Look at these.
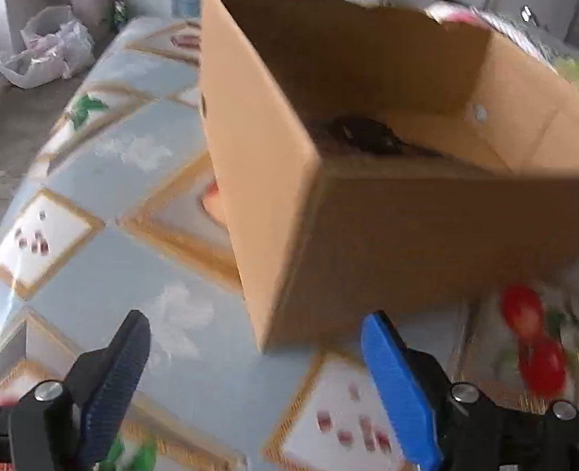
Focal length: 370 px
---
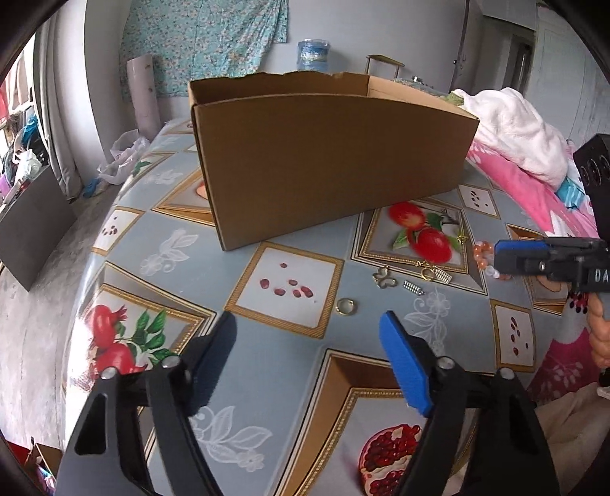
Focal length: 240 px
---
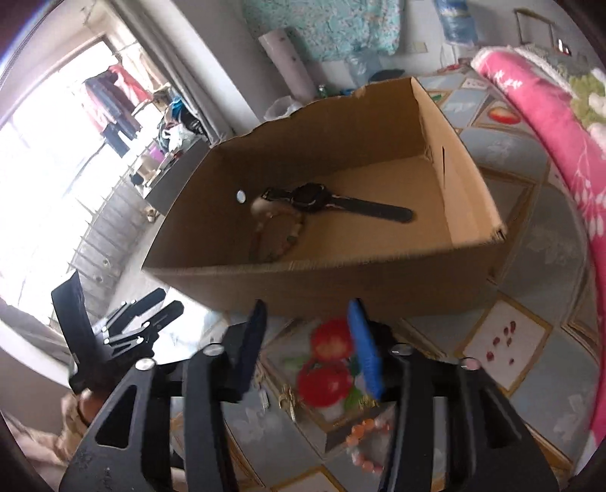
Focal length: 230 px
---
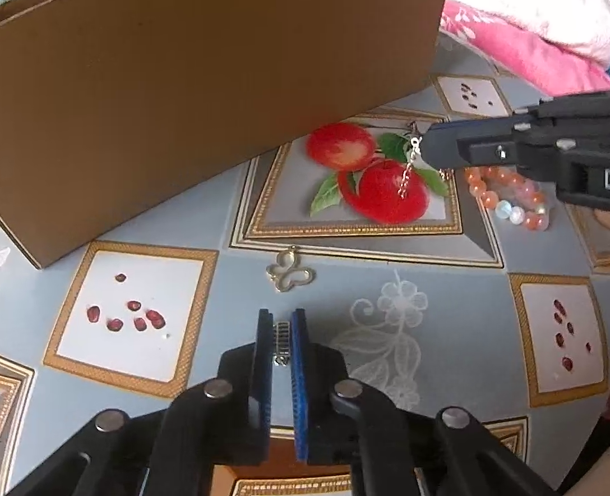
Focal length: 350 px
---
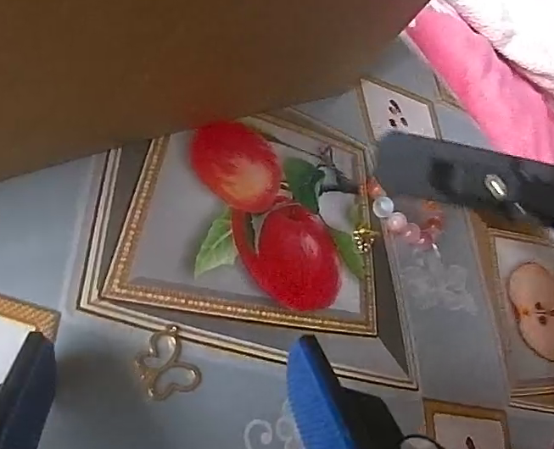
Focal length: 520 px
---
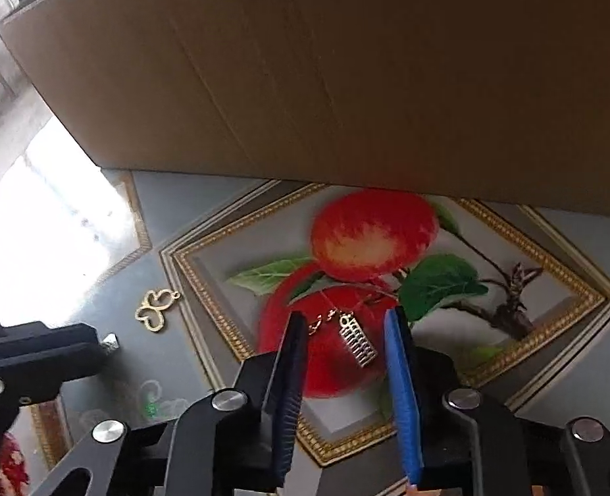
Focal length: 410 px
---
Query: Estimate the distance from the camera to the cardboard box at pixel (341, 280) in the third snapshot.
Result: That's 12.5 cm.
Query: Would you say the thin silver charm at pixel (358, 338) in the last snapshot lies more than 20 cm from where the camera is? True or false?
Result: false
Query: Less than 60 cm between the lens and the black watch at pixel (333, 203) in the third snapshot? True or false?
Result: true
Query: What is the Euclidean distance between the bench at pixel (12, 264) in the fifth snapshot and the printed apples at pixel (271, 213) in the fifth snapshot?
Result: I'd say 9.7 cm.
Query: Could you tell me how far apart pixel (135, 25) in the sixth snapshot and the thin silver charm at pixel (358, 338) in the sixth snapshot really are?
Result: About 12.5 cm.
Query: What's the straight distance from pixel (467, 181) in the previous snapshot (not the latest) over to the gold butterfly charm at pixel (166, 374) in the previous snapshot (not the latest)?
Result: roughly 9.9 cm
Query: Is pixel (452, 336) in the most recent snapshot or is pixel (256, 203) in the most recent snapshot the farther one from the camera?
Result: That would be pixel (256, 203) in the most recent snapshot.
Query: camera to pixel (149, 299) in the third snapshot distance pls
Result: It's about 23.4 cm away.
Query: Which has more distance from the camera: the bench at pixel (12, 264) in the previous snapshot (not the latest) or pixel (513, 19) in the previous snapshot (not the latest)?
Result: Pixel (513, 19) in the previous snapshot (not the latest), by depth.
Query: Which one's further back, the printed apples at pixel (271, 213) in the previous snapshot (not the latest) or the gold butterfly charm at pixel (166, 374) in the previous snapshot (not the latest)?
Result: The more distant is the printed apples.
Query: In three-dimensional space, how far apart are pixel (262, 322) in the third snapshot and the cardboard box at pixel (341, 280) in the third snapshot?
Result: approx 4.8 cm
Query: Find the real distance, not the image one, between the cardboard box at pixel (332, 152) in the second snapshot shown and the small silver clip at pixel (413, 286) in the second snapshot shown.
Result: About 11.1 cm.
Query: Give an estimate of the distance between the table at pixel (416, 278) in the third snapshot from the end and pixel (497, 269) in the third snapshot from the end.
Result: Around 4.5 cm, point to point.
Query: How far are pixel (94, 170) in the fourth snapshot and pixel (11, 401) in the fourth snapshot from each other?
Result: Straight line: 10.5 cm.
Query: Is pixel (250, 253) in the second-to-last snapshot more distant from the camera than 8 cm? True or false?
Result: true
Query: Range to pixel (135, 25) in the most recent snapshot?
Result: About 11.0 cm.
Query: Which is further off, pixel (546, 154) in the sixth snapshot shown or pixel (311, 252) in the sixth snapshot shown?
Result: Pixel (311, 252) in the sixth snapshot shown is more distant.
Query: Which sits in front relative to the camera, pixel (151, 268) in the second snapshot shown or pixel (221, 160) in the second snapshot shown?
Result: I'd say pixel (221, 160) in the second snapshot shown.
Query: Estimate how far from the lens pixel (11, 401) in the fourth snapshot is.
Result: Approximately 9.2 cm.
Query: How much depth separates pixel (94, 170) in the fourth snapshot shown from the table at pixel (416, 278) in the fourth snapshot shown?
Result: Roughly 2.3 cm farther from the camera.
